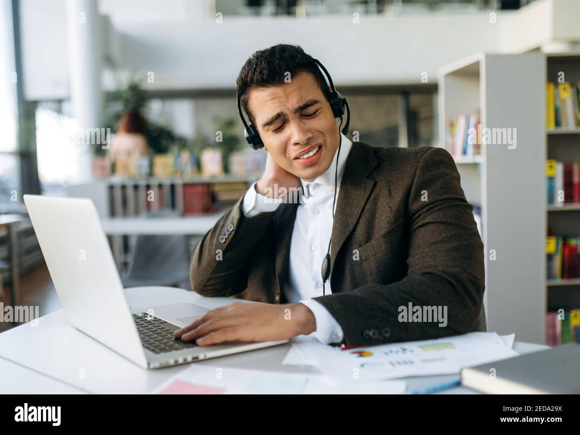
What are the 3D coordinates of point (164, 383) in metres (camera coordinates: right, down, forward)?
(-0.20, 0.27, 0.84)

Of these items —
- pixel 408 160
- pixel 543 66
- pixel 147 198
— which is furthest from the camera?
pixel 147 198

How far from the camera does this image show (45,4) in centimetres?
665

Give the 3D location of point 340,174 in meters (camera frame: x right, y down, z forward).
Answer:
(0.15, -0.13, 1.50)

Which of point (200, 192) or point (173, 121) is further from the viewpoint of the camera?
point (173, 121)

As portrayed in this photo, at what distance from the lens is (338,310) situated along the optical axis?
39.1 inches

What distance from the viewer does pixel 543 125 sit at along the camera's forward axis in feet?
10.0

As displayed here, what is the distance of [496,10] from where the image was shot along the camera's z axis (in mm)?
6877

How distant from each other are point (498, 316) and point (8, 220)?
3.37 metres

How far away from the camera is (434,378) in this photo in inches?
32.4

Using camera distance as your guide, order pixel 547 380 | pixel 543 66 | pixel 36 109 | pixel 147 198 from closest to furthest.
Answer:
pixel 547 380 → pixel 543 66 → pixel 147 198 → pixel 36 109

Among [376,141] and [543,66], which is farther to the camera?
[376,141]

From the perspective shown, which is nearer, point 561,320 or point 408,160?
point 408,160

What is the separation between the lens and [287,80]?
4.57 feet

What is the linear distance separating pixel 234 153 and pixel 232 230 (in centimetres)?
431

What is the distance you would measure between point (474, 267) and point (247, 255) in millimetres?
657

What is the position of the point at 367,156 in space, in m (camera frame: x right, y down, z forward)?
(0.22, -0.18, 1.49)

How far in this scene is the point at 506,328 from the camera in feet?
9.90

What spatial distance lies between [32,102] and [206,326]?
6.56 meters

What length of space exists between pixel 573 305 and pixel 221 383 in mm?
3189

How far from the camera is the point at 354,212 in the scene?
4.58ft

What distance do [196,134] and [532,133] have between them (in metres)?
5.19

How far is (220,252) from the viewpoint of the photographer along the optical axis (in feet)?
4.89
